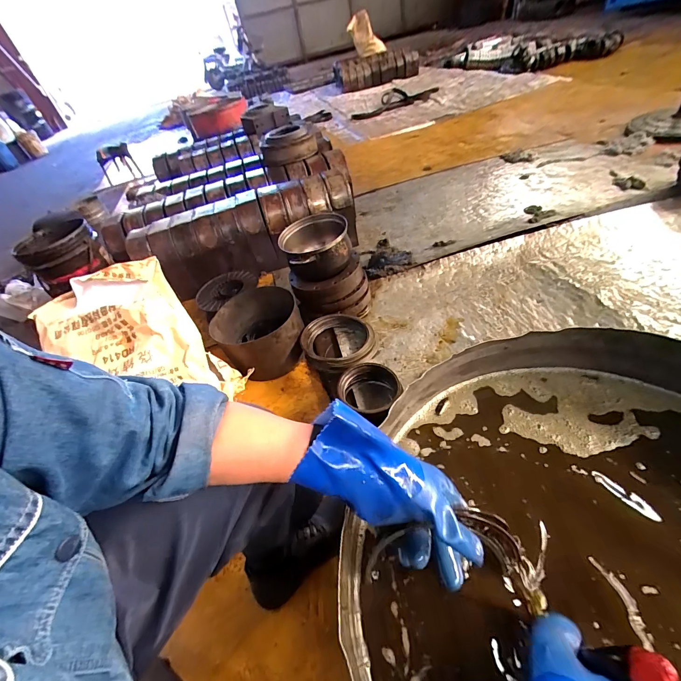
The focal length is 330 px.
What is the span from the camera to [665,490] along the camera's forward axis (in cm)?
40.2

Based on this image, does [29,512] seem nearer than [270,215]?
Yes

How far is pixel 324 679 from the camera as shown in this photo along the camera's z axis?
0.55 m

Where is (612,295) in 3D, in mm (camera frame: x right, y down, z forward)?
(825, -138, 1017)

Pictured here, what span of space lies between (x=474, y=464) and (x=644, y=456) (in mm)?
212

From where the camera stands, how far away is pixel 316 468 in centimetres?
33.1

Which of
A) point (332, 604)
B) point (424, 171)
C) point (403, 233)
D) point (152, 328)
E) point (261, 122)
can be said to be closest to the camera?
point (332, 604)

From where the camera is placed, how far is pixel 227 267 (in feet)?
4.46

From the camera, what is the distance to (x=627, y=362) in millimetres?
483

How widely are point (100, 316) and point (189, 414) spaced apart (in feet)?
2.33

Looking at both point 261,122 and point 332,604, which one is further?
point 261,122

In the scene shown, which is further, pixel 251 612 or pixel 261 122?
pixel 261 122

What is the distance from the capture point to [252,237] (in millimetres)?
1297

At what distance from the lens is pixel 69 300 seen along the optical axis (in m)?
0.94

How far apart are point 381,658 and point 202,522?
0.23 m

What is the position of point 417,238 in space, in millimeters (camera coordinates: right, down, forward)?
(324, -427, 1404)

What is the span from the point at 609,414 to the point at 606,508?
0.451ft

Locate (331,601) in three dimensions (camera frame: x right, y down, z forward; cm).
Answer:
(-1.6, 48.7, 62.3)

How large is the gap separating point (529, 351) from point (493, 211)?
1269 mm

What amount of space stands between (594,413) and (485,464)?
18.0 centimetres

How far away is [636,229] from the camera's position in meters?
1.25

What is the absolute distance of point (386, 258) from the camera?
48.02 inches

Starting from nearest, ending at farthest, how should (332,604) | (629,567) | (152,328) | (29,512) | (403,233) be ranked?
1. (29,512)
2. (629,567)
3. (332,604)
4. (152,328)
5. (403,233)
